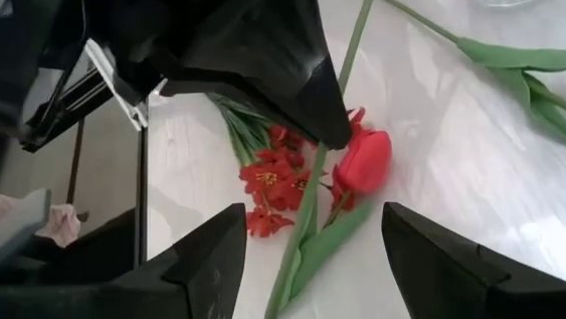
does the red spray seen at x=275, y=181 sit further than 5in away from the lens
yes
Let me check the distance from the spot at x=347, y=73 to the red tulip seen at x=367, y=161. [inches]
The distance is about 4.3in.
Quick one: depth of the red tulip seen at x=367, y=161? [inches]
Its depth is about 8.6in.
Estimate the distance that separates the spot at x=284, y=295 and the red spray seen at x=275, y=181. [inches]
Estimated: 3.2in.
The spot at x=541, y=123 — depth? [inches]
Estimated at 8.0in.
